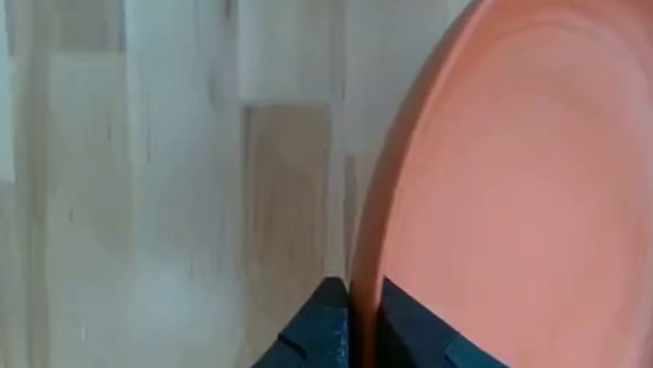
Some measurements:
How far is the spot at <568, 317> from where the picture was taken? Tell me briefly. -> 15.7 centimetres, roughly.
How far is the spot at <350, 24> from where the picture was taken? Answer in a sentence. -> It's 20.7 centimetres away.
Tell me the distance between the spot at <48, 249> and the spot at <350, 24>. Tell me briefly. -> Somewhere around 15.5 centimetres.
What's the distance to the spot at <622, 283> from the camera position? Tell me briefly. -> Roughly 17.0 centimetres from the viewpoint.
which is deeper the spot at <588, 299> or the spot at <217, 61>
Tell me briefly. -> the spot at <217, 61>
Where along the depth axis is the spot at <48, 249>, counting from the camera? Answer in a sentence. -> It's 18.6 centimetres away.
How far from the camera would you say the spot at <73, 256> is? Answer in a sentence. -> The depth is 18.8 centimetres.
